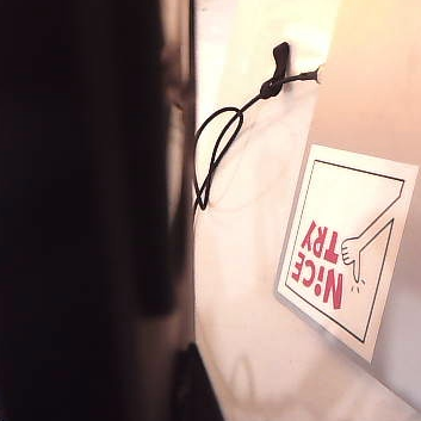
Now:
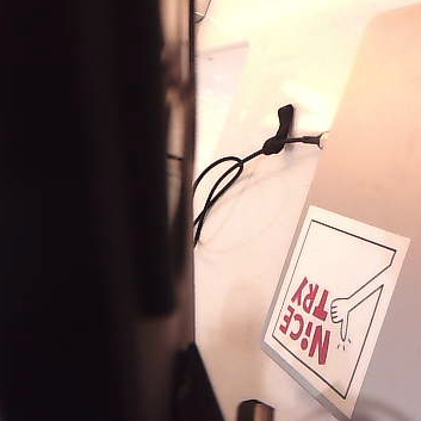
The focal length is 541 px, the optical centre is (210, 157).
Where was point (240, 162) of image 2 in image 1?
[239, 112]
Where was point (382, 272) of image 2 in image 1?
[391, 205]
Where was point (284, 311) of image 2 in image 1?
[295, 259]
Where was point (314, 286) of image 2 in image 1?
[322, 229]
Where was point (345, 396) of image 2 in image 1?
[363, 340]
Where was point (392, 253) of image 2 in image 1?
[401, 183]
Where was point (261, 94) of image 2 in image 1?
[257, 38]
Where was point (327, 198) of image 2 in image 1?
[328, 135]
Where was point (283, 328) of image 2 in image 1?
[295, 276]
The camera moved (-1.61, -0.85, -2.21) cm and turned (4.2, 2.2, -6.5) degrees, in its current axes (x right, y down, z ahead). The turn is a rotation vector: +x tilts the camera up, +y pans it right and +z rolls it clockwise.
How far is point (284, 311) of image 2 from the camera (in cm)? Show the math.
Same point in image 1: (295, 259)
Lens distortion: small
Corrected for the turn = (295, 259) rotated by (-4.2, -2.2, 6.5) degrees = (261, 308)
Shift in x = 261 − 284 = -23 px
Pixels from centre = 261 − 210 = 51 px
Depth = (focal length × move right − pixels from centre × move ahead) ÷ shift = (541 × (-1.61) − 51 × (-2.21)) ÷ (-23) = (-871.01 − (-112.71)) ÷ (-23) = -758.3 ÷ (-23) = 33.0 cm
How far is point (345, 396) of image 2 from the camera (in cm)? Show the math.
Same point in image 1: (363, 340)
Lens distortion: small
Corrected for the turn = (363, 340) rotated by (-4.2, -2.2, 6.5) degrees = (321, 399)
Shift in x = 321 − 345 = -24 px
Pixels from centre = 321 − 210 = 111 px
Depth = (focal length × move right − pixels from centre × move ahead) ÷ shift = (541 × (-1.61) − 111 × (-2.21)) ÷ (-24) = (-871.01 − (-245.31)) ÷ (-24) = -625.7 ÷ (-24) = 26.1 cm
